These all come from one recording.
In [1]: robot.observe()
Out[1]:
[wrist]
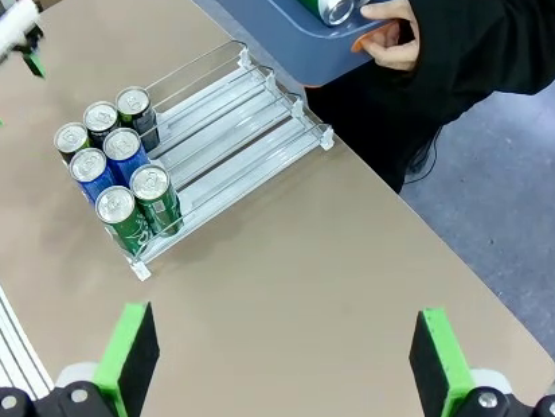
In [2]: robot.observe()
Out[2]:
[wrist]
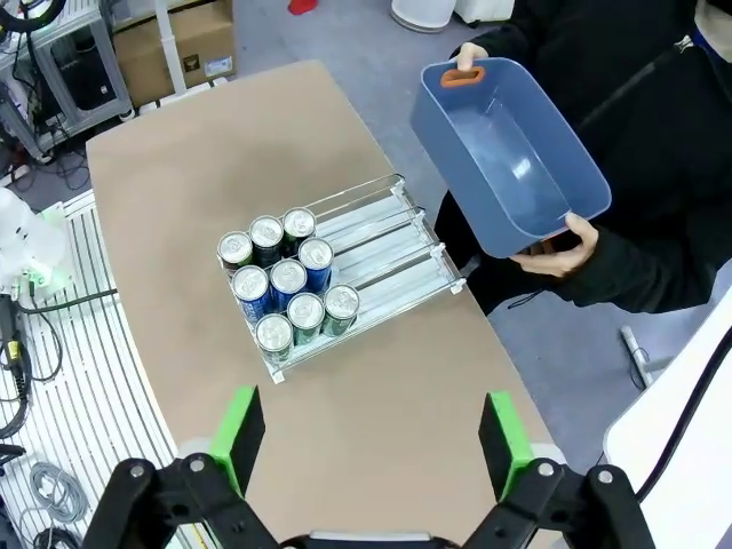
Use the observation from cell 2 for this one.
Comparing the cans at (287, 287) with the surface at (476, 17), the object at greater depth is the surface at (476, 17).
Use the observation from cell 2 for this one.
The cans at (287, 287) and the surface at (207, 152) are 409 millimeters apart.
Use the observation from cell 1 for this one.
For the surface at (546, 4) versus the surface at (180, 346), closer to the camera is the surface at (546, 4).
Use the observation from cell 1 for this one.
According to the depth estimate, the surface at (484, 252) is 1666 millimeters from the camera.
